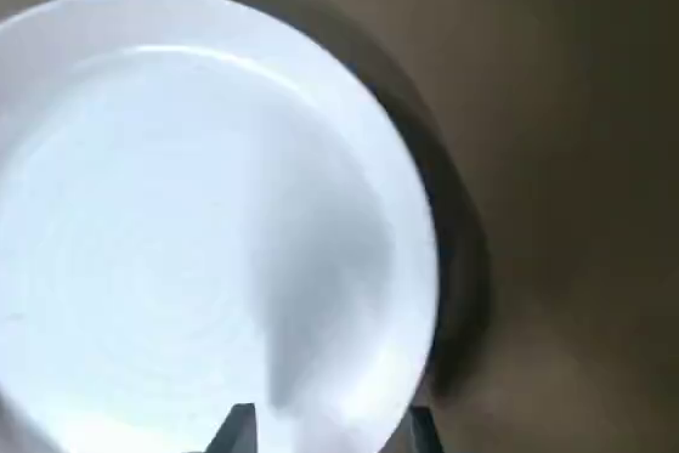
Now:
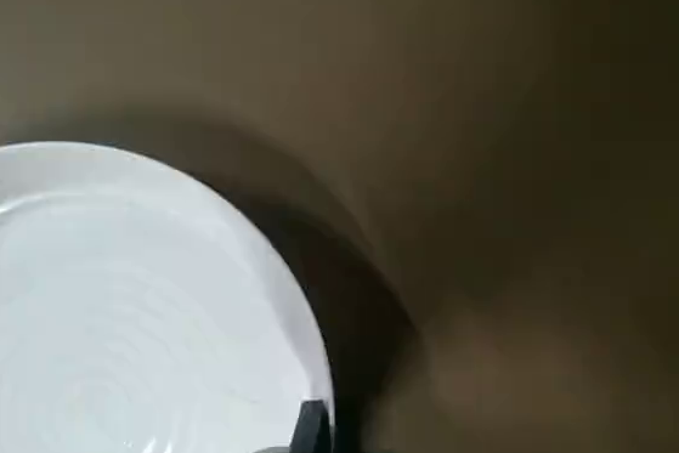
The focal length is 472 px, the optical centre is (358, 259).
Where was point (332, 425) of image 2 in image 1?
on the gripper
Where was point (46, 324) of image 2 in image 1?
[97, 277]
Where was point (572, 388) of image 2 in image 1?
[634, 376]
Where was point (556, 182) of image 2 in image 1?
[631, 163]
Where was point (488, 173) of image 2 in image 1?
[562, 149]
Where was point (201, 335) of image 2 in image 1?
[257, 297]
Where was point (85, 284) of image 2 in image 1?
[141, 238]
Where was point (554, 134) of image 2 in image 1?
[631, 113]
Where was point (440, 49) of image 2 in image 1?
[520, 19]
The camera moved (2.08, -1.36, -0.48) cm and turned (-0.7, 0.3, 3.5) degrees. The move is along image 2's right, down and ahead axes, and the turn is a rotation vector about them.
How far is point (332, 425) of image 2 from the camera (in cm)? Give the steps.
Same point in image 1: it moves with the camera, so can't triangulate
Depth ≈ 14.9 cm
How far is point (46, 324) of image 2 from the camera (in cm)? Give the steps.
Same point in image 1: (97, 277)
Lens distortion: small
With the camera's turn undone = (97, 277) rotated by (0.7, -0.3, -3.5) degrees = (95, 287)
Shift in x = 95 − 46 = 49 px
Pixels from centre = 95 − 358 = -263 px
Depth = (focal length × move right − pixels from centre × move ahead) / shift = (472 × 2.08 − (-263) × (-0.48)) / 49 = (981.76 − 126.24) / 49 = 855.52 / 49 = 17.5 cm
